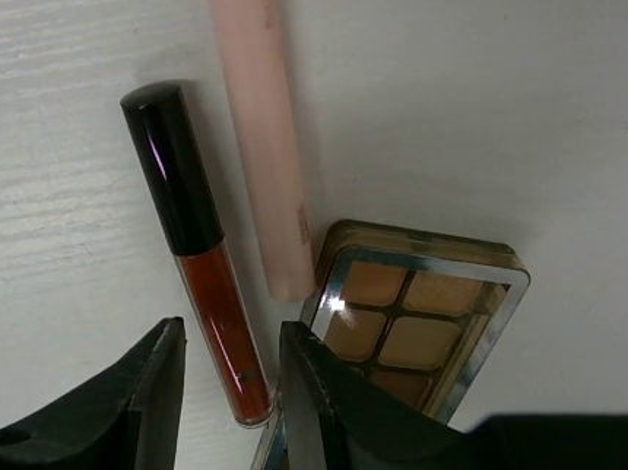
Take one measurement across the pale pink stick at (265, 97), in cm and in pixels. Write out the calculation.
True size ~ 1.3 cm
Endpoints: (229, 105), (288, 93)
Apparent size = sqrt((288 - 229)**2 + (105 - 93)**2) = 60 px
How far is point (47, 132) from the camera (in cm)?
13.0
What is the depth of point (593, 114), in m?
0.129
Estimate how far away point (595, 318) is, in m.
0.162
